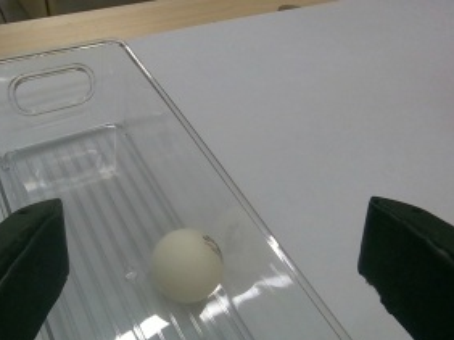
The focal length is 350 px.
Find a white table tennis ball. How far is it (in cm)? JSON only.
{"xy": [187, 263], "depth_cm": 18.2}
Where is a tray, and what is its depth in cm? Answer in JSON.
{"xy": [92, 142], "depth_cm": 26.8}
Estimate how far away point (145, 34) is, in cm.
39.3
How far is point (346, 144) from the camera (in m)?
0.30
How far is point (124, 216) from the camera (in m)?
0.23
